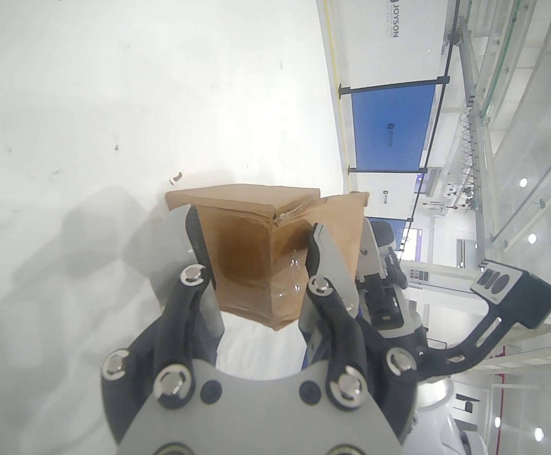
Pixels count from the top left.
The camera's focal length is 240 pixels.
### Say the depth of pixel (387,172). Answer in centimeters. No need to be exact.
408 centimeters

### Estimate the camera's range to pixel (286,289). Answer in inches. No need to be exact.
5 inches

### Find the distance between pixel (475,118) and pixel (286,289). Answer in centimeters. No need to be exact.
666 centimeters

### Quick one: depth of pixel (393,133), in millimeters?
3387 millimeters

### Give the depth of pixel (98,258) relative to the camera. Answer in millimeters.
113 millimeters

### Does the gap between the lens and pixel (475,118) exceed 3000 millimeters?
yes

